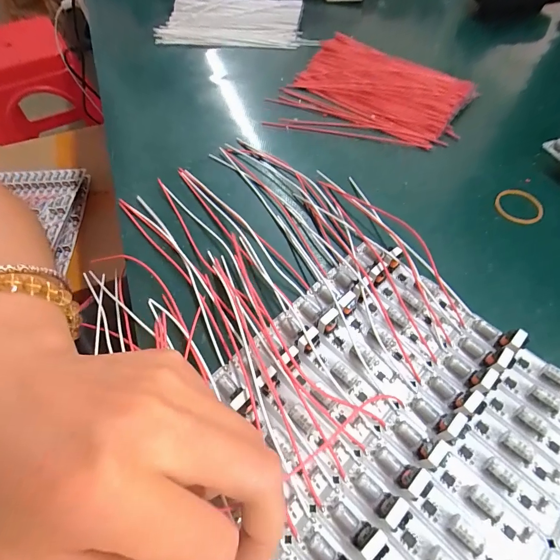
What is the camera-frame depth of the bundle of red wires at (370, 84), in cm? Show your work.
Opposite edges: (264, 123), (476, 93)
Actual size parallel to the image plane ≈ 18.1 cm
Size in the image = √((476 − 264)² + (123 − 93)²) = 214 px
Focal length ≈ 340 px
Depth = focal length × actual size ÷ size in the image = 340 × 18.1 ÷ 214 = 28.8 cm
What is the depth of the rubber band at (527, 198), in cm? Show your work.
Opposite edges: (494, 200), (543, 214)
Actual size parallel to the image plane ≈ 3.5 cm
Size in the image = √((543 − 494)² + (214 − 200)²) = 51 px
Depth = focal length × actual size ÷ size in the image = 340 × 3.5 ÷ 51 = 23.3 cm
